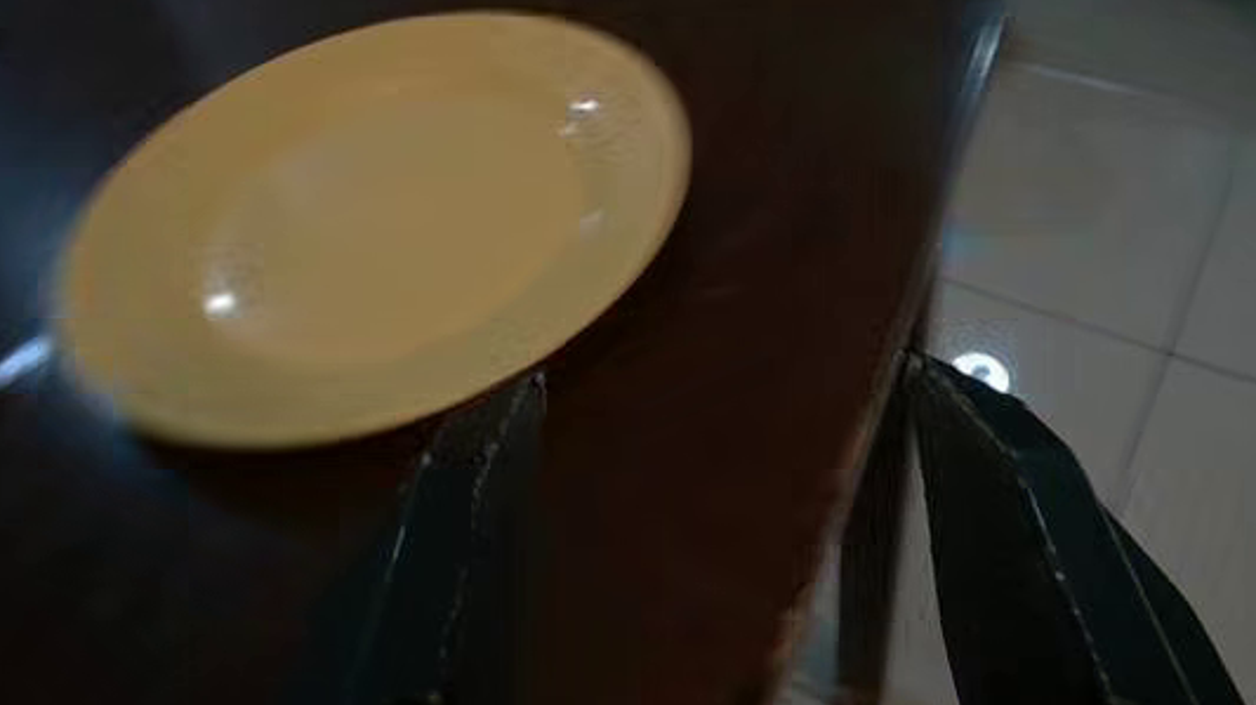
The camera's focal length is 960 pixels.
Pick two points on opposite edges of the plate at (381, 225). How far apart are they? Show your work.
Actual span ≈ 21.9 cm
Opposite edges: (59, 349), (681, 110)
Span in pixels = √((681 − 59)² + (349 − 110)²) = 666 px
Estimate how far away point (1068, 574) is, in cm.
7.4
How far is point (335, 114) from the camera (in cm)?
38.5
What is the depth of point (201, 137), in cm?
37.4
